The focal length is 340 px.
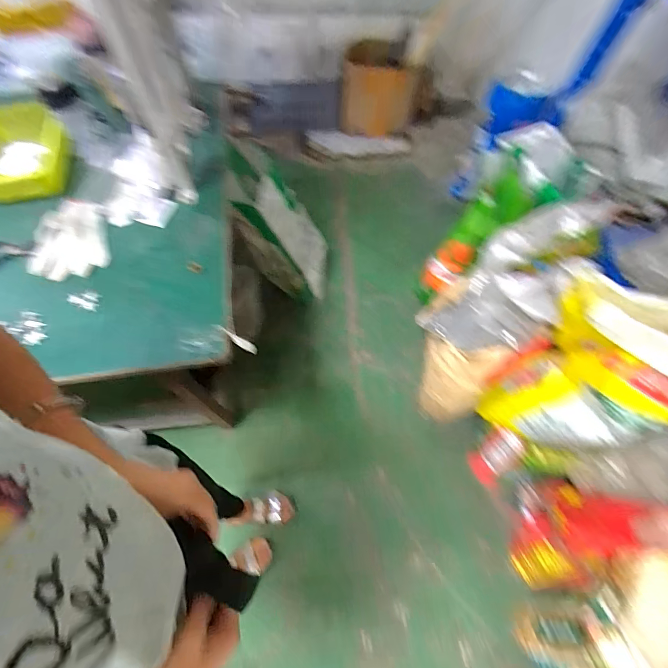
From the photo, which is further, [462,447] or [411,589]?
[462,447]

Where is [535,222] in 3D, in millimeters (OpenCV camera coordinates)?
(512, -281, 861)

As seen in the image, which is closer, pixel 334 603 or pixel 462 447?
pixel 334 603

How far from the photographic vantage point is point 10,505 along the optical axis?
0.157 m

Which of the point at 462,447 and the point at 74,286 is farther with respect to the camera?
the point at 462,447

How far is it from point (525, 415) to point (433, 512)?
0.496 metres

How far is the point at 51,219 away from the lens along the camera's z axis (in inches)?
28.16

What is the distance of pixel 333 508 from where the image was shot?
3.858 feet

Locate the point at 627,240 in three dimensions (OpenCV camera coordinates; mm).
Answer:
(813, -259, 943)

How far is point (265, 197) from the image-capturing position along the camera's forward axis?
108.5 centimetres

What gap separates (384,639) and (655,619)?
2.231 ft

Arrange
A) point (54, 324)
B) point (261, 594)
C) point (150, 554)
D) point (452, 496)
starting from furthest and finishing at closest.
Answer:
point (452, 496), point (261, 594), point (54, 324), point (150, 554)

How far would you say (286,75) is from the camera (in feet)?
5.794

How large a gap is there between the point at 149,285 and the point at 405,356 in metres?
0.945

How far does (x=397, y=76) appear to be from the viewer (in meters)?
1.997

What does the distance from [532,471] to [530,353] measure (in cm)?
37.9

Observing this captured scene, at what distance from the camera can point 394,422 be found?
1.267 meters

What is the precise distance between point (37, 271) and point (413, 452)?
1.196 m

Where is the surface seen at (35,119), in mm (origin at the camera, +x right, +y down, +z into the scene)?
(-721, -516, 804)

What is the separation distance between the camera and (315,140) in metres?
1.857

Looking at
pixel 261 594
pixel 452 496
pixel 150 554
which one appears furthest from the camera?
pixel 452 496

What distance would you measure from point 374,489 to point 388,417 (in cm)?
25.7

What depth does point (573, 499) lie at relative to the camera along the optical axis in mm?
803
